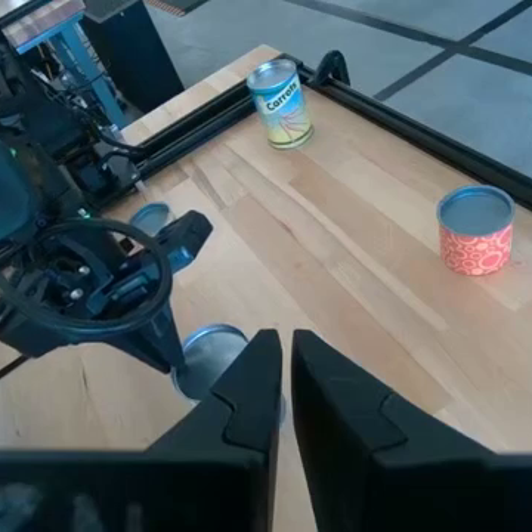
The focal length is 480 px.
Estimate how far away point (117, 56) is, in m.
2.52
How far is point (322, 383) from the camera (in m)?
0.08
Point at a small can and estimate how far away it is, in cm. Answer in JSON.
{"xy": [275, 89], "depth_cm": 61.1}
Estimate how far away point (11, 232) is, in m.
0.24
